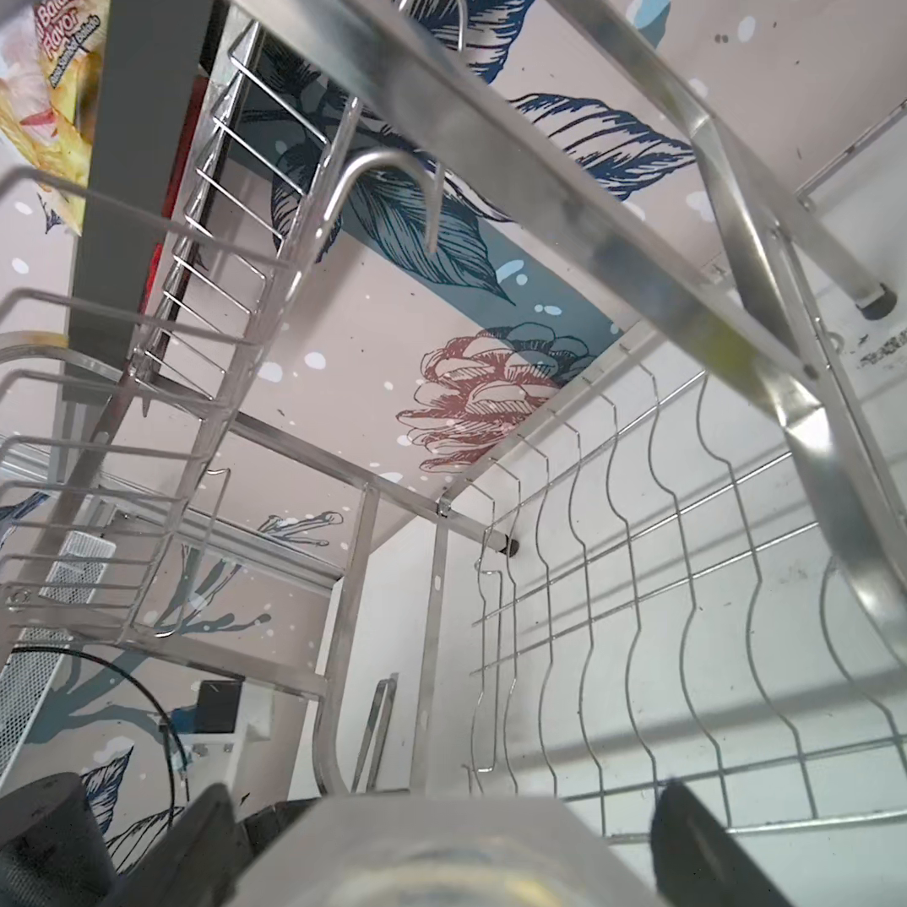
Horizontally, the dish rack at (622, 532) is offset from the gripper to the right.
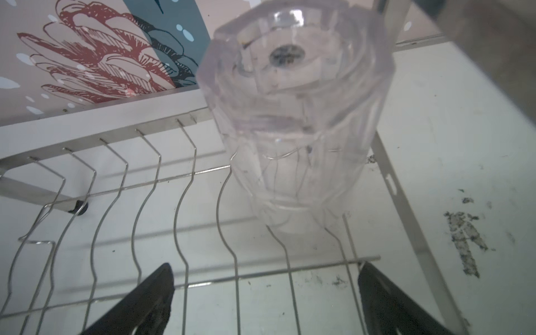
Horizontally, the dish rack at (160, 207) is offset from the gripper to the left.
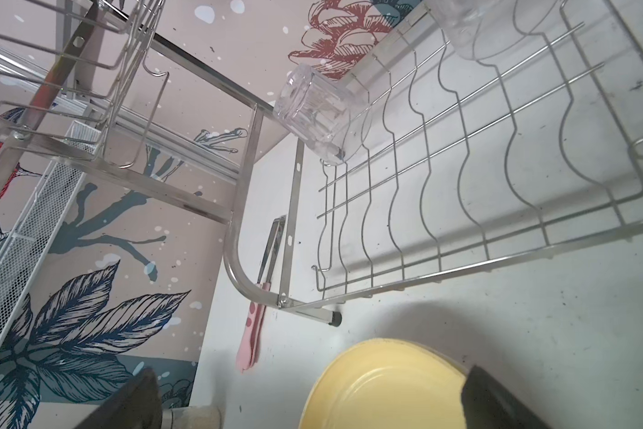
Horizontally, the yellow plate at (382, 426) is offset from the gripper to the right.
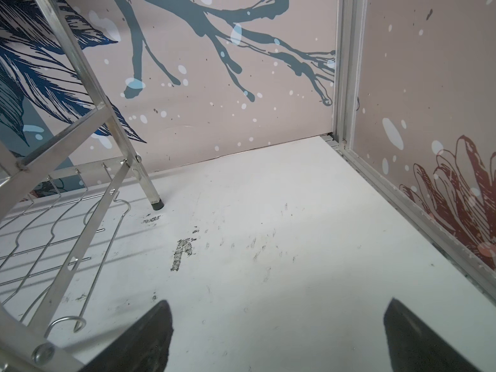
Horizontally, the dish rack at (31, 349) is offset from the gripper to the left.
